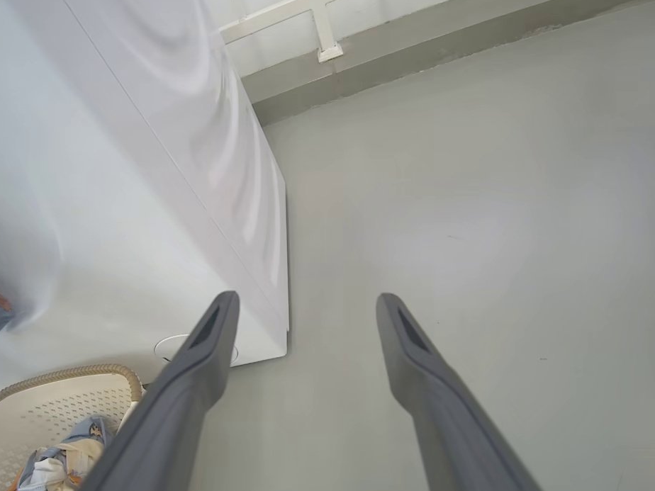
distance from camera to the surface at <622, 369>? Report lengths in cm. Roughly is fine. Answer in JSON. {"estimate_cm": 37}
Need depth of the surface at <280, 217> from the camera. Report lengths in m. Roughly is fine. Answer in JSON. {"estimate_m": 0.60}
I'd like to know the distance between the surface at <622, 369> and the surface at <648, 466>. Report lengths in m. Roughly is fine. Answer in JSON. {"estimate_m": 0.09}
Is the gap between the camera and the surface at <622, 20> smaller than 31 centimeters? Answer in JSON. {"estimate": false}
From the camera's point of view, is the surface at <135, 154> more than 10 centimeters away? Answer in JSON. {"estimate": true}
